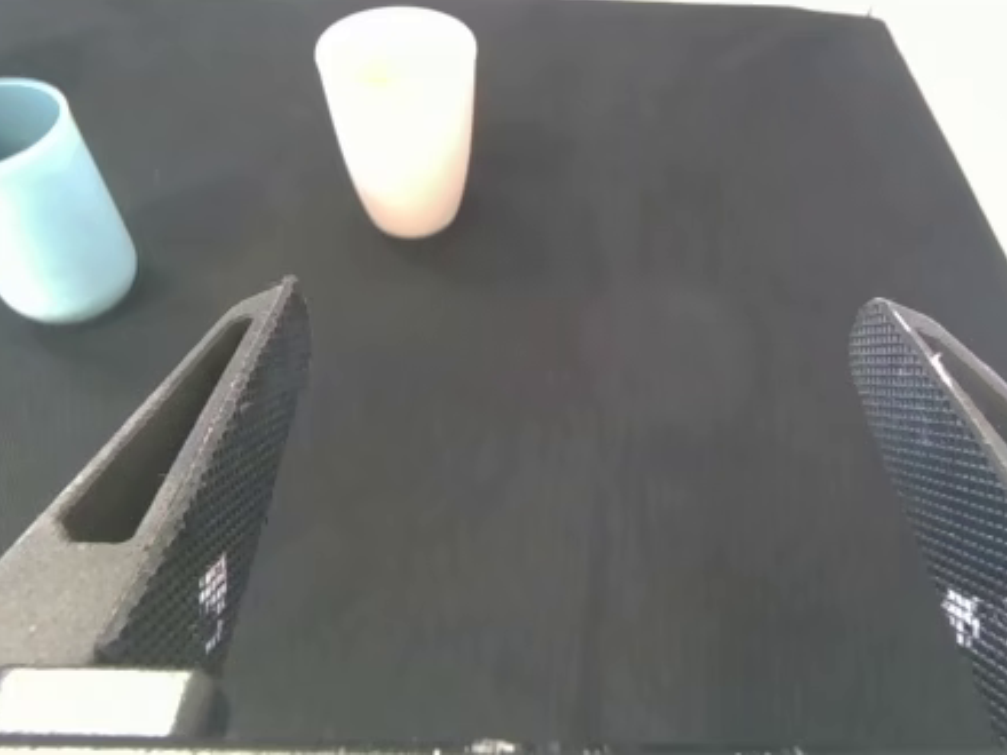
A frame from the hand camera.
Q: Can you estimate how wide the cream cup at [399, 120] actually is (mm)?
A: approx. 71 millimeters
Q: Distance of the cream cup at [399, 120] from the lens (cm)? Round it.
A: approx. 36 centimeters
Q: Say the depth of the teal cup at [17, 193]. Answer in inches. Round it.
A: approx. 12 inches
